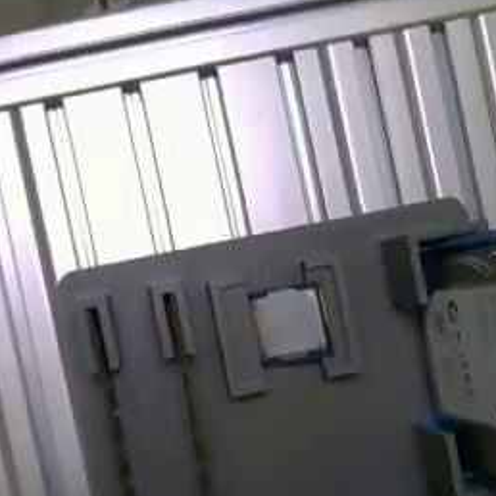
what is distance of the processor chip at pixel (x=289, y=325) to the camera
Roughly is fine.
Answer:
37 centimeters
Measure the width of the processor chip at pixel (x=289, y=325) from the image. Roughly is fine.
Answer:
3 centimeters
